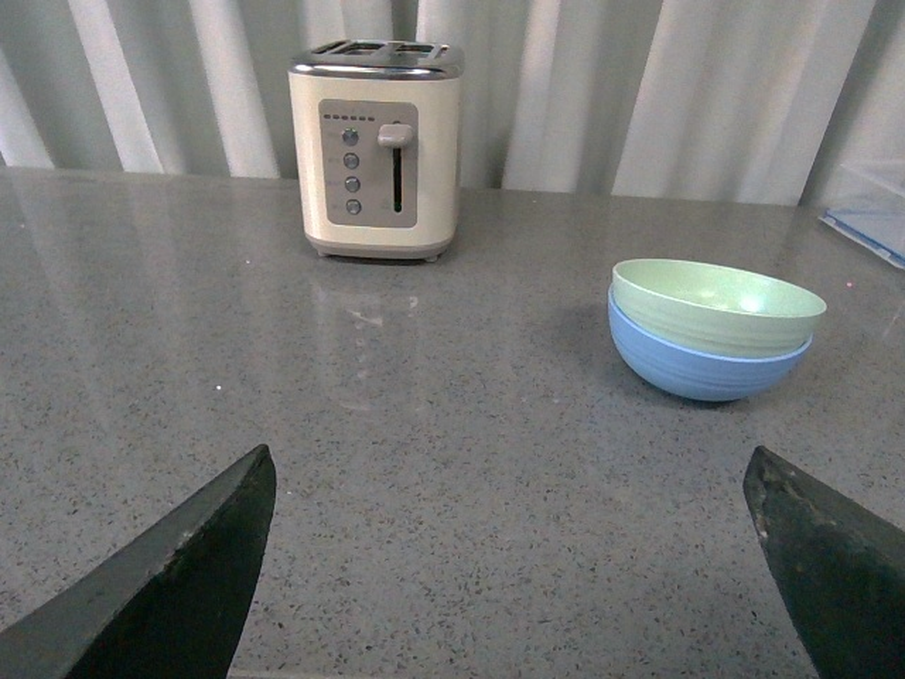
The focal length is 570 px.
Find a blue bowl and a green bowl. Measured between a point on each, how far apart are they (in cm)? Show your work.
Blue bowl: at (689, 374), depth ~ 35.2 cm
Green bowl: at (696, 317), depth ~ 33.6 cm
Offset across the image ~ 3.5 cm
Depth offset = 35.2 - 33.6 = 1.6 cm
Distance = sqrt(offset across the image**2 + depth offset**2) = sqrt(3.5**2 + 1.6**2) = 3.8 cm
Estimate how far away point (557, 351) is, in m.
0.438
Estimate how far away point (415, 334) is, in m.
0.451
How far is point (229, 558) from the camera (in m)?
0.082
